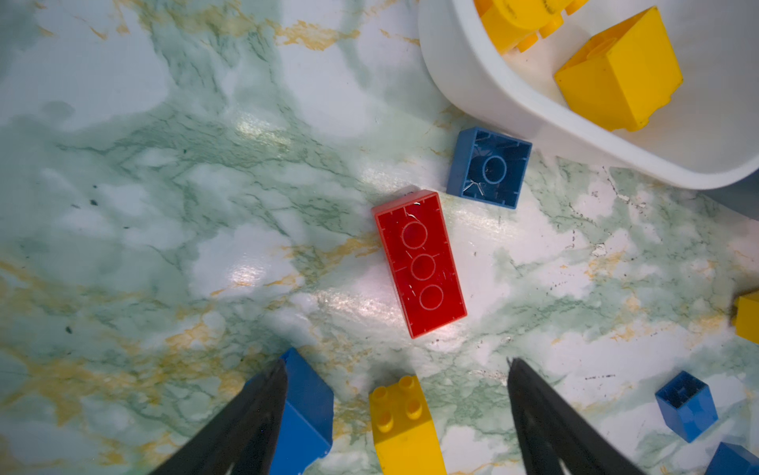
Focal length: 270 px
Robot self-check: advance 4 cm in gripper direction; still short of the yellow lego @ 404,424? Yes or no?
no
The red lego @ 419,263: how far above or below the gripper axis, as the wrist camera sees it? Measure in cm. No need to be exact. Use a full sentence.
The gripper-frame vertical offset from the gripper line to the red lego @ 419,263 comes out to 1 cm up.
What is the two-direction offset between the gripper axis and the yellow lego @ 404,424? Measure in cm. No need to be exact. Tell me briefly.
You'd move 1 cm right and 6 cm down.
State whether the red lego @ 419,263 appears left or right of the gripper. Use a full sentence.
To bring the tool in line with the red lego @ 419,263, nudge it right.
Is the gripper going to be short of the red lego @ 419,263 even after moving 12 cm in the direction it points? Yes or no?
no
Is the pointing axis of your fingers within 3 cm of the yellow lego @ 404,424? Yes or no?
no
